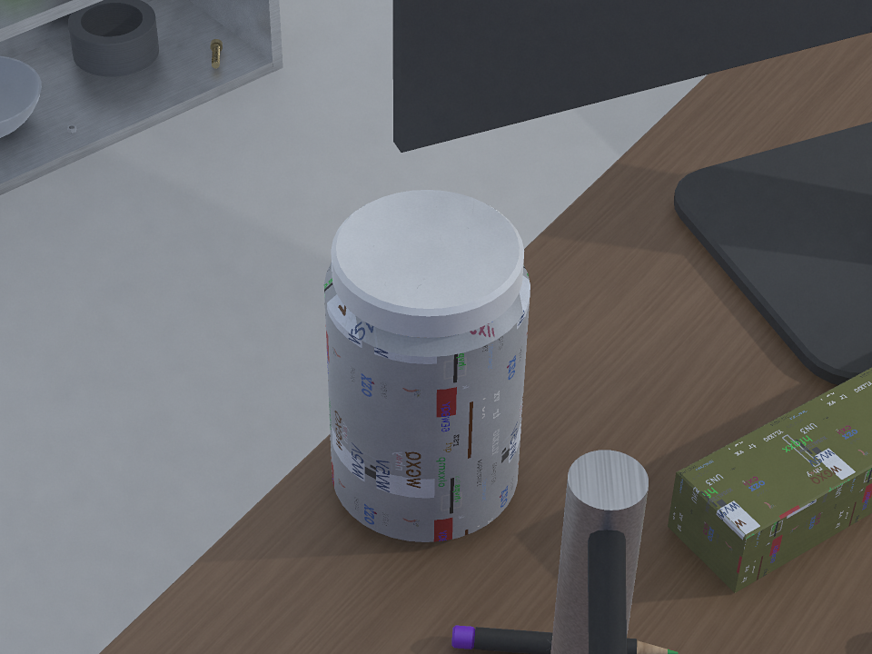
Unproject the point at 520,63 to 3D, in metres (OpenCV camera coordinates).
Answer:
(0.034, -0.107, 0.709)

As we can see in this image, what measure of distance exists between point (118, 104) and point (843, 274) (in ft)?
4.575

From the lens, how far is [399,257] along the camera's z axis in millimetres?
678

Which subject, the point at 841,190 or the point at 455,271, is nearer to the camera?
the point at 455,271

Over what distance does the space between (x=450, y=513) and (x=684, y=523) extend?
0.101 metres

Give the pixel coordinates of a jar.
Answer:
(426, 363)

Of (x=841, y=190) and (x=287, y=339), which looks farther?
(x=287, y=339)

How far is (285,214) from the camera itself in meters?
1.981

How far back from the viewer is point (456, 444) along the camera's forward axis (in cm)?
70.3

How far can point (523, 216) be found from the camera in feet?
6.511

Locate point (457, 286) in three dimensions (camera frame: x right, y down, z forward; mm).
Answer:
(8, -15, 666)

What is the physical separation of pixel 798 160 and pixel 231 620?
409mm

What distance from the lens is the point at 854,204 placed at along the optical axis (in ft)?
2.970

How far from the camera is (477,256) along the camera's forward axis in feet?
2.228

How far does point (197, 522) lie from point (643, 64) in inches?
39.58

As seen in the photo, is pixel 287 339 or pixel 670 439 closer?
pixel 670 439

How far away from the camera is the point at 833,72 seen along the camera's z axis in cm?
101.0

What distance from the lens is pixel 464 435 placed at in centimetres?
70.1
